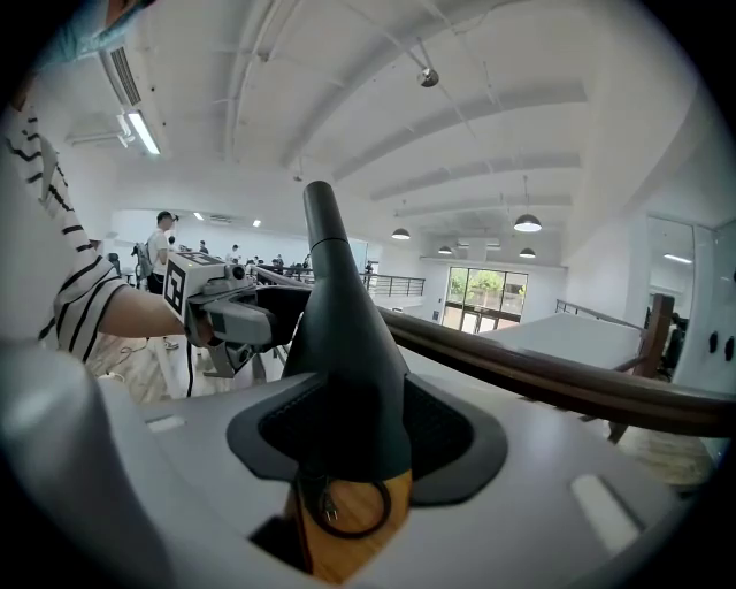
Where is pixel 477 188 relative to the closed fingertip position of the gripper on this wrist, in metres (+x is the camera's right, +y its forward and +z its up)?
(2.971, 3.519, 2.615)

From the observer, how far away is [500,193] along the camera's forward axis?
11.582 ft

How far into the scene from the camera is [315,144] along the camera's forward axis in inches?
118.88

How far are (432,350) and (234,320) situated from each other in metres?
0.35

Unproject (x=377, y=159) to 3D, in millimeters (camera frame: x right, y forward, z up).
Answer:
(360, 3472, 2963)

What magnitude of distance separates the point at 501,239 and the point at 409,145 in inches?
199.87

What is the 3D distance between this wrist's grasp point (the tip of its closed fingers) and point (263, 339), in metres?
0.08

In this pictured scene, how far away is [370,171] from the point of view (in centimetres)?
412.4

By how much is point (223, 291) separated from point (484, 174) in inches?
191.27

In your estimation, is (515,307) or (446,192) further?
(515,307)

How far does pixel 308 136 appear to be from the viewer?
2752 millimetres

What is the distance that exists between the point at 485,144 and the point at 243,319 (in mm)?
4275

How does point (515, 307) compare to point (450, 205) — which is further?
point (515, 307)

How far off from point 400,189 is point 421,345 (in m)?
5.34

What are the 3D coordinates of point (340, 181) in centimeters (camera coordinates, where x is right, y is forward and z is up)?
(-62.2, 464.0, 314.1)

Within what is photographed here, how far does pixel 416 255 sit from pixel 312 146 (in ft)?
19.34

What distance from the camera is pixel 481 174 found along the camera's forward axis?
10.125ft

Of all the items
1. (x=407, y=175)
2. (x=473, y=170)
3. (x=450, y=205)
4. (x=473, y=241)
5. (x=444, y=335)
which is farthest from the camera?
(x=473, y=241)

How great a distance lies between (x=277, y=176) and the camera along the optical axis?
3.82 m

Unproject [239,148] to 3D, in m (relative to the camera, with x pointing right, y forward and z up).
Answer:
(-2.761, 2.807, 3.140)

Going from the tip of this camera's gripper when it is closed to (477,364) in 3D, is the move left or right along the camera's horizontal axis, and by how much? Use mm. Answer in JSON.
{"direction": "right", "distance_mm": 214}

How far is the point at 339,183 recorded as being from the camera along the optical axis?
4785 millimetres

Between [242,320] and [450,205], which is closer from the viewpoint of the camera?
[242,320]

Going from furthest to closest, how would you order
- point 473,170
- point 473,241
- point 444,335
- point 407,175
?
point 473,241 → point 407,175 → point 473,170 → point 444,335

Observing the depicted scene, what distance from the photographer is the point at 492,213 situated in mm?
4437

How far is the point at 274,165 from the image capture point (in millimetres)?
3623

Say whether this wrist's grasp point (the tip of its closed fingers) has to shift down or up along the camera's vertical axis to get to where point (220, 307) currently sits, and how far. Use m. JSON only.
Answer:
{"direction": "up", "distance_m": 0.035}
